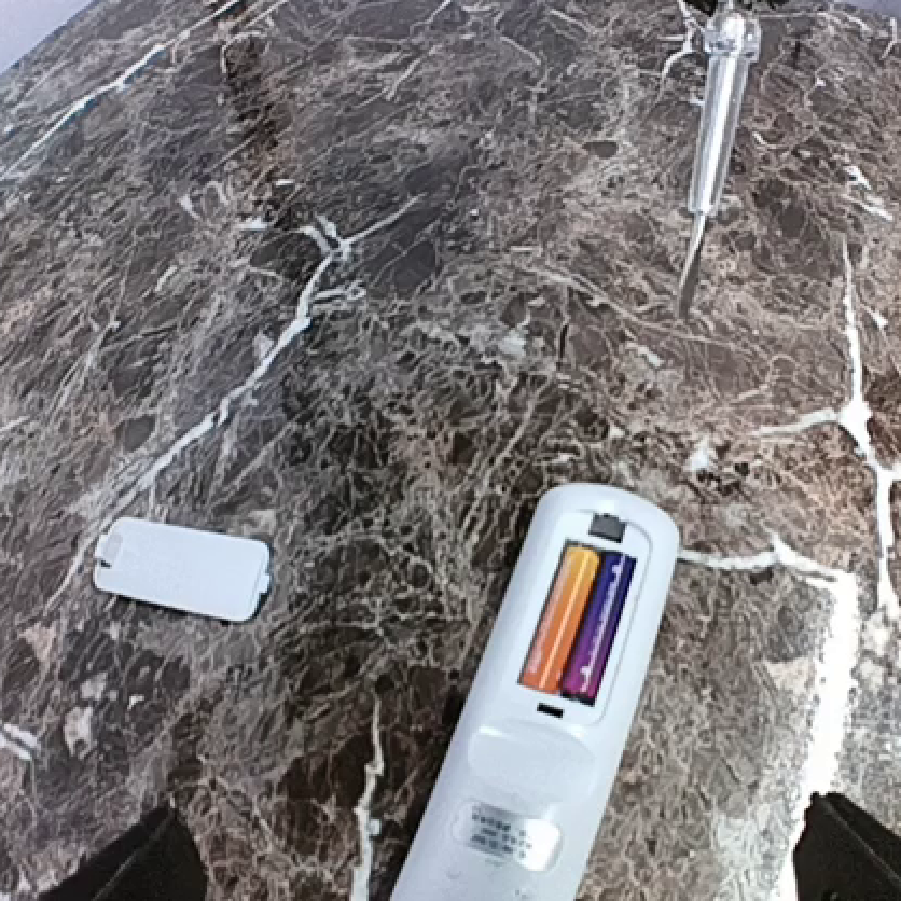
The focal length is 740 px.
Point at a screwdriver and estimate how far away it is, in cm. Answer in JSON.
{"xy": [733, 31], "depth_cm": 12.6}
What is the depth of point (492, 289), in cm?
28.7
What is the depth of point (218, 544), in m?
0.230
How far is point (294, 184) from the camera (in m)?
0.327
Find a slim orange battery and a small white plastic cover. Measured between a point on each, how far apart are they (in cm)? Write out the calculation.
Slim orange battery: pixel (557, 630), depth ~ 19.8 cm
Small white plastic cover: pixel (188, 570), depth ~ 22.5 cm
Difference across the image ~ 11.6 cm
Depth difference = 22.5 - 19.8 = 2.7 cm
Straight-line distance = sqrt(difference across the image**2 + depth difference**2) = sqrt(11.6**2 + 2.7**2) = 11.9 cm
